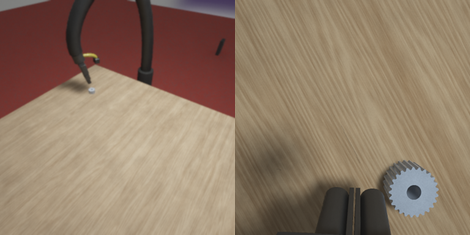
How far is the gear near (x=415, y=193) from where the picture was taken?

118 millimetres.

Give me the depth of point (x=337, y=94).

128 millimetres.

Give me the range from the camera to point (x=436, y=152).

131 millimetres.

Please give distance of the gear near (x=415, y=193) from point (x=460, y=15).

132 millimetres.

